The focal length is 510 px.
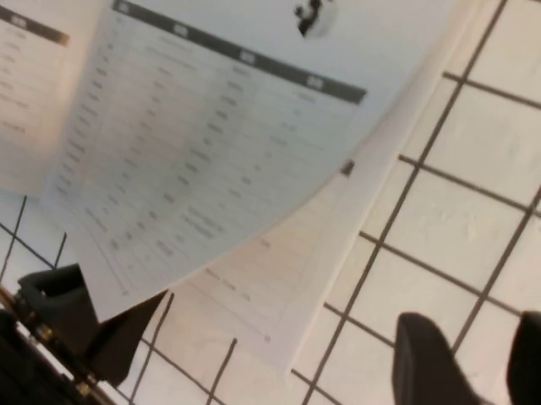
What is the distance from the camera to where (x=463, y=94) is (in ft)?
0.76

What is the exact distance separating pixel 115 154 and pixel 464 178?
0.21 m

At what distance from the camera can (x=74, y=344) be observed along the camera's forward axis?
21.2cm

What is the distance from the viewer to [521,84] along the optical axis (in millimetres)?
220

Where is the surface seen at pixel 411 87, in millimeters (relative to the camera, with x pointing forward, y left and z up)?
(241, -67, 59)

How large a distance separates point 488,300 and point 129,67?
242 mm

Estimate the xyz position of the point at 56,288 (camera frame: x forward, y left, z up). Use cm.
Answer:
(22.9, 9.4, -3.4)

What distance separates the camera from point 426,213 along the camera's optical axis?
23.7 cm

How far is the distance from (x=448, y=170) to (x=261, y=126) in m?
0.10

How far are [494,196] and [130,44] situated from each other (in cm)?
22.9

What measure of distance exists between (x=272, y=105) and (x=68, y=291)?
0.450ft

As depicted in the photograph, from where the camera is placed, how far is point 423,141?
23.9 cm

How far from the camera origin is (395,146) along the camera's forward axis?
24.5cm

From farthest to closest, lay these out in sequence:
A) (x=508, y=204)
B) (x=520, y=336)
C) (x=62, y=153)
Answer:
(x=62, y=153) → (x=508, y=204) → (x=520, y=336)

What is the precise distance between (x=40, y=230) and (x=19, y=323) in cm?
17.4

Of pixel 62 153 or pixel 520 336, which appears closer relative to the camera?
pixel 520 336

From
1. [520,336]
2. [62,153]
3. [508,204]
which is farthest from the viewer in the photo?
[62,153]

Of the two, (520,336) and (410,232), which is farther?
(410,232)

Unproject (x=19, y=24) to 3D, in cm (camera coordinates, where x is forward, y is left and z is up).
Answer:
(31.4, 15.2, 11.5)

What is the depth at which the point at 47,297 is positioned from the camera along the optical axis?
0.714 ft

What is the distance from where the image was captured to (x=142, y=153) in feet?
1.03

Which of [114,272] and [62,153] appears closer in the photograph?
[114,272]

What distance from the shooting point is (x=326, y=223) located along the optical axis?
260mm
